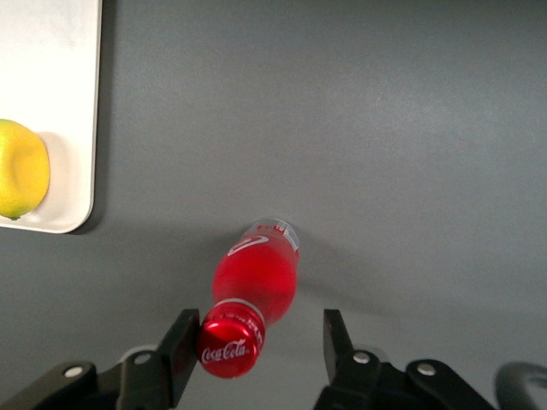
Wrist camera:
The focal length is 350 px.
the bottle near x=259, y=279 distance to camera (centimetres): 17
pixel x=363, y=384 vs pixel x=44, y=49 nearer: pixel x=363, y=384
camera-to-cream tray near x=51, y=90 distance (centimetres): 31
